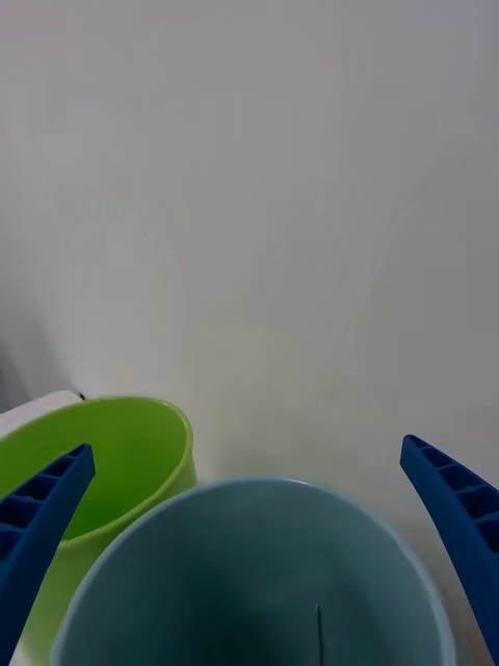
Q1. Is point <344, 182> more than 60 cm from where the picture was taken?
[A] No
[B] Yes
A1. A

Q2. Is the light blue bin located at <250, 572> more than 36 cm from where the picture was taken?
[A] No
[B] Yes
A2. A

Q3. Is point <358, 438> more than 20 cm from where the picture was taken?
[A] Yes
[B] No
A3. A

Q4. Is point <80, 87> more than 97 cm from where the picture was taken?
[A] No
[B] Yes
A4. A

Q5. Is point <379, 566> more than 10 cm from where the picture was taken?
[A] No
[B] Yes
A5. B

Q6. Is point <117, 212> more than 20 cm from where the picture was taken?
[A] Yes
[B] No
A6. A

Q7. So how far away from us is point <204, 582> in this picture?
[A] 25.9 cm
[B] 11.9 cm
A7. A

